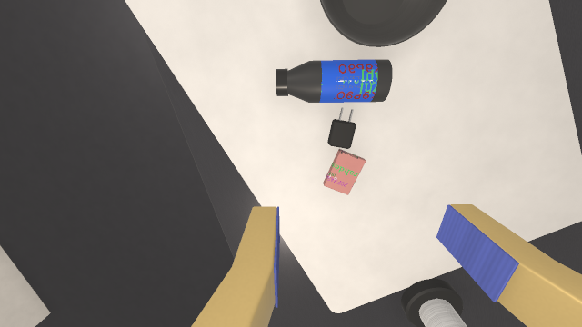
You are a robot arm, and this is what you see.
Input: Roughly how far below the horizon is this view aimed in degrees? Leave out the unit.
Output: 73
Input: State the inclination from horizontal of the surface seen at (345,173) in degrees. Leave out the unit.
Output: 0
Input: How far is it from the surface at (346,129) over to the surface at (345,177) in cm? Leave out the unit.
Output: 6.6
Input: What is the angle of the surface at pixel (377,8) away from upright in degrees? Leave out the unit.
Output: 90
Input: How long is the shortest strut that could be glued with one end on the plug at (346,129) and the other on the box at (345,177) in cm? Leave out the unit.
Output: 0.4
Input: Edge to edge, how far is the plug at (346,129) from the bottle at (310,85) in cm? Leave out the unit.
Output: 0.8
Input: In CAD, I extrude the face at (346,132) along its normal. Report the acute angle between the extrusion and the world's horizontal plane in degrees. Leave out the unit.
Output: 89
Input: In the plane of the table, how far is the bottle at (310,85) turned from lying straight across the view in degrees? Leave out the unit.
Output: 1
